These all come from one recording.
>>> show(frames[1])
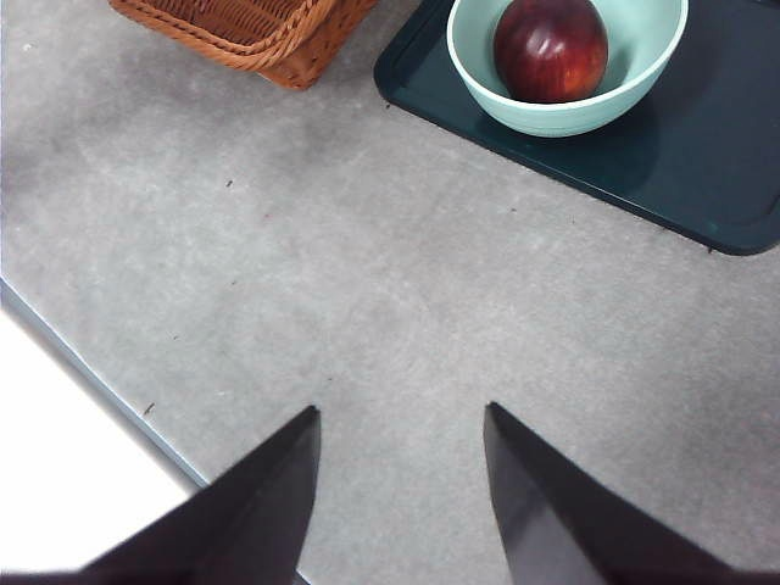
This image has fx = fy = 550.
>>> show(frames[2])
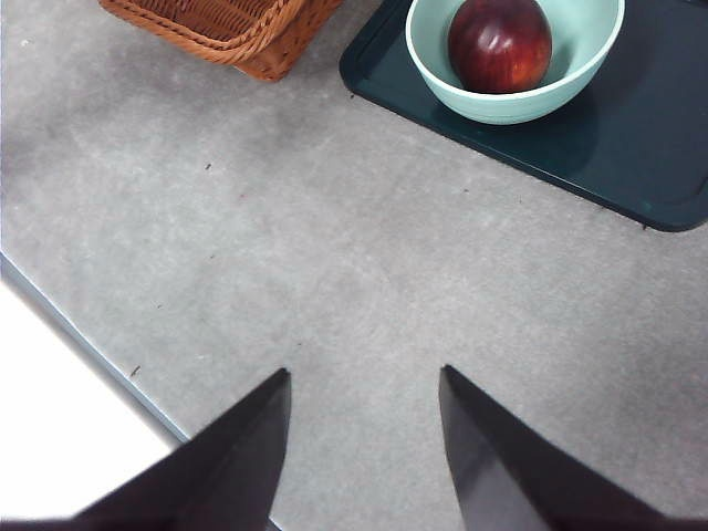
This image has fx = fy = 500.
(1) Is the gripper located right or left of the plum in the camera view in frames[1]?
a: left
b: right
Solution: a
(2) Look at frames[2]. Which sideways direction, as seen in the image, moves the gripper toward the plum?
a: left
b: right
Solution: b
